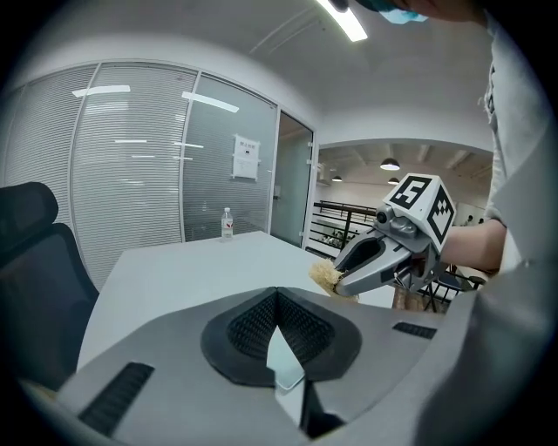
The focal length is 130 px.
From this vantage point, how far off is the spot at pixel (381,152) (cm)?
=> Approx. 199.1 centimetres.
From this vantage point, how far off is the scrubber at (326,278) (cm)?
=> Approx. 14.8 centimetres.
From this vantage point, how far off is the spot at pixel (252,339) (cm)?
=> Approx. 7.0 centimetres.
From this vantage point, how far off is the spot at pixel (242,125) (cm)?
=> Approx. 117.9 centimetres.
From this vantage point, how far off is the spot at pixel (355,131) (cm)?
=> Approx. 159.9 centimetres.
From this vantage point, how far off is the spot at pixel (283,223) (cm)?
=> Approx. 215.7 centimetres.
